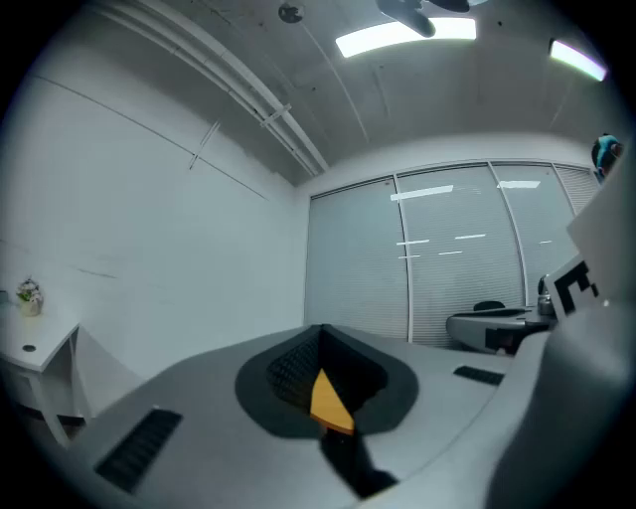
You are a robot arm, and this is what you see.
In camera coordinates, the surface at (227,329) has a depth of 996mm.
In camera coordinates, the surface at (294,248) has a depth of 1702mm.
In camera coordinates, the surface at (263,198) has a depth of 1435mm.
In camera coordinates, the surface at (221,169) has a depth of 1036mm.
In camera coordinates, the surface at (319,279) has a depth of 1517mm.
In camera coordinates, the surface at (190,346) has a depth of 736mm.
